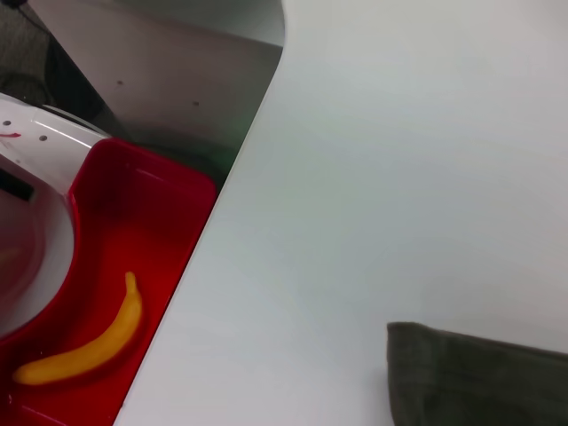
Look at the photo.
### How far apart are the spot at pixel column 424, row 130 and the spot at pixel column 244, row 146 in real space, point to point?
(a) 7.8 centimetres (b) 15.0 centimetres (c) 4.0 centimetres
a

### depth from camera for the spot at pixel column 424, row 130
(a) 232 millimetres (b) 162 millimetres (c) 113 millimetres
a

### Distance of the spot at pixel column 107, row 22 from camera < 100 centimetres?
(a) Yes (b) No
a

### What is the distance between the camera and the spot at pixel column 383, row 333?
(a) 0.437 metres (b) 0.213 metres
b

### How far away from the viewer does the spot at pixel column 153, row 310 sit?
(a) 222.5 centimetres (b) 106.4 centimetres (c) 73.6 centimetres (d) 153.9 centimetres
c

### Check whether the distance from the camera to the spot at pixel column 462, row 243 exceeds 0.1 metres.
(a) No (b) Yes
b

